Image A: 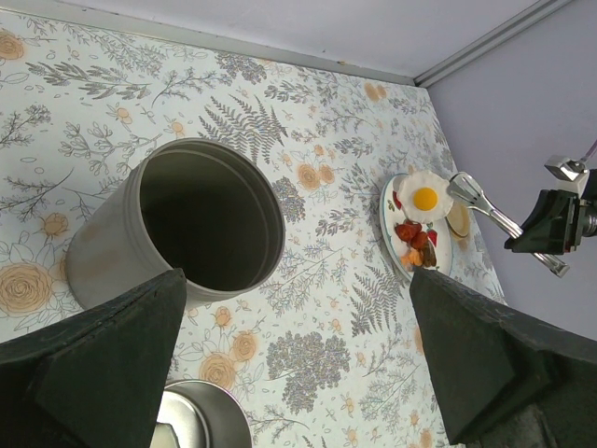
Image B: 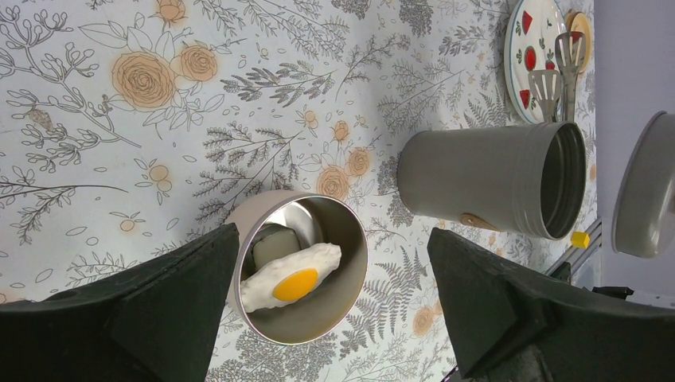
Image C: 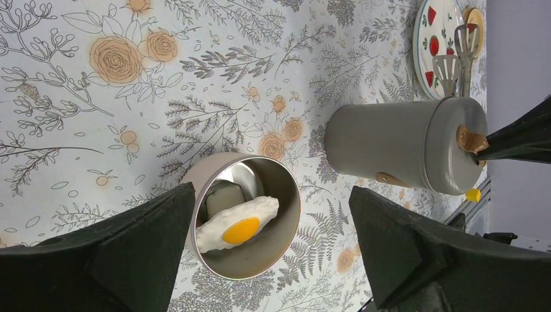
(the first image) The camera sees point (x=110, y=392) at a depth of 9.2 cm.
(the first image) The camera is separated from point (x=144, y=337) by 11.1 cm.
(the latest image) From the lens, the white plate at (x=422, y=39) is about 50.5 cm away.
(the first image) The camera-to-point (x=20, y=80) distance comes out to 34.8 cm.
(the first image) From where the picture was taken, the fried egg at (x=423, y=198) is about 66.1 cm away.
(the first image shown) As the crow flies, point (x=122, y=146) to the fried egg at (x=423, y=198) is 46.6 cm.
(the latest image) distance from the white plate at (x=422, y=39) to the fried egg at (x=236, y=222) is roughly 47.9 cm
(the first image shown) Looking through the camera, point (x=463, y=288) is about 11.4 cm away.
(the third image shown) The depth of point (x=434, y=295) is 7.3 cm.
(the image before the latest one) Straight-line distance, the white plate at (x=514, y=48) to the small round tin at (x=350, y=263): 42.6 cm.
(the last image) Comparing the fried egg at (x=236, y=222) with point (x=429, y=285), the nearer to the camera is point (x=429, y=285).
